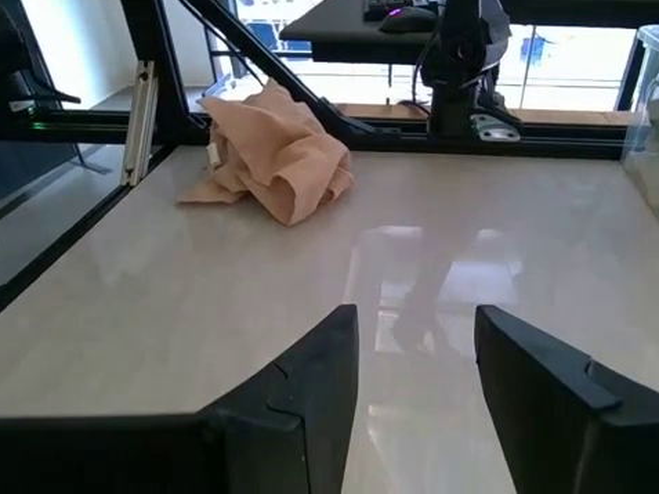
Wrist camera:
In order to align with the peach towel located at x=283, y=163, should the arm translate left or right?
Left.

How much approach distance remains between the fingertips and the peach towel in centimetres? Roughly is fine.
34 cm.

